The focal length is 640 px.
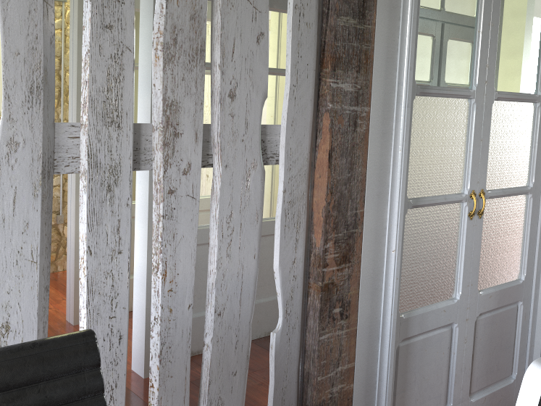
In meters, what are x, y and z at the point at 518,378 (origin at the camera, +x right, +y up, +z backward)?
(1.17, -0.82, -3.01)

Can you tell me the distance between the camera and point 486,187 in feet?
8.62

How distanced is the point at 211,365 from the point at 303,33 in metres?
0.99

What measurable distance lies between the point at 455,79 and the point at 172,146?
1246mm

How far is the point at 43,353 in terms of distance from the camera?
1.19m

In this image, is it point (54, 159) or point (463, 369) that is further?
point (463, 369)

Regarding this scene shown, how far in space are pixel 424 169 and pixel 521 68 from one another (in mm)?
742

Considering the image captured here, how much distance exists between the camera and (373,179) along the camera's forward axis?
2090 mm

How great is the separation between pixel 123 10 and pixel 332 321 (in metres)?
1.14

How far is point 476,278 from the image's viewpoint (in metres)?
2.66

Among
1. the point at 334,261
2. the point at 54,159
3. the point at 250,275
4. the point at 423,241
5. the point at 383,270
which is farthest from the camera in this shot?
the point at 423,241

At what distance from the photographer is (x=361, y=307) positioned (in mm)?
2150

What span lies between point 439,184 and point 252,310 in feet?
3.10

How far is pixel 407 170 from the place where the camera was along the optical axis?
227 cm

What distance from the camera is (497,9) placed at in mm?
2468

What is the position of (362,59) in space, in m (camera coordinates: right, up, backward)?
(0.29, 0.45, -1.97)

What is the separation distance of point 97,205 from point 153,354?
443 millimetres

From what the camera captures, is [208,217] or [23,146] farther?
[208,217]

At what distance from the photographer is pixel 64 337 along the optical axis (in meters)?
1.22

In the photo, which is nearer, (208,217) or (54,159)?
(54,159)

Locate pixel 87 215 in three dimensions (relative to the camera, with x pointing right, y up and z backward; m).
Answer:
(-0.43, -0.03, -1.55)

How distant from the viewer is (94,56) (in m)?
1.49

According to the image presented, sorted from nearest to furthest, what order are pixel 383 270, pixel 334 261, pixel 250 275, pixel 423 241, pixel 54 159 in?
1. pixel 54 159
2. pixel 250 275
3. pixel 334 261
4. pixel 383 270
5. pixel 423 241
